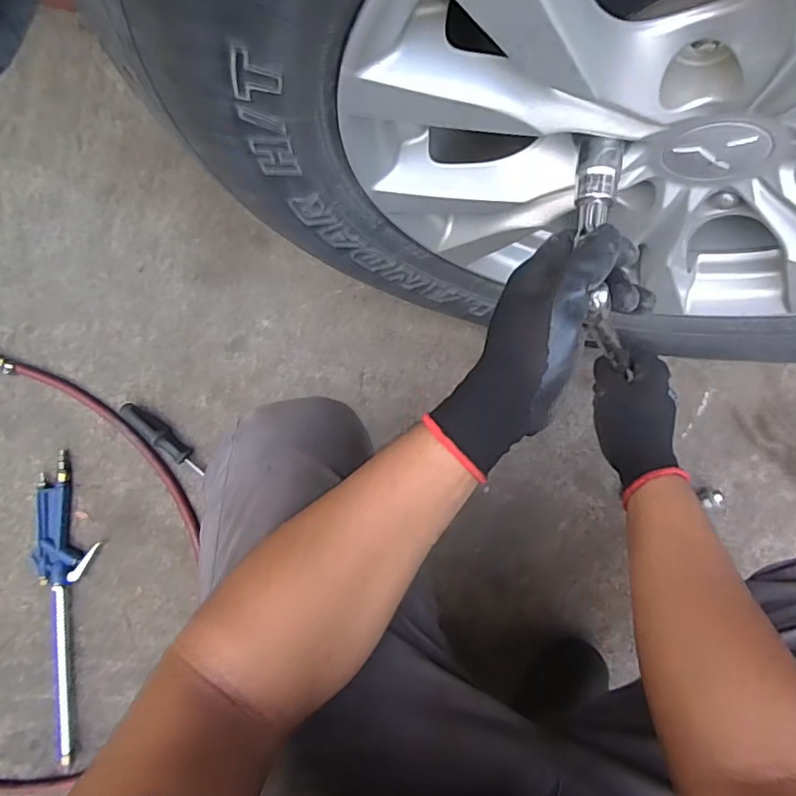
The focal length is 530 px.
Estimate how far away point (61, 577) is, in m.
0.67
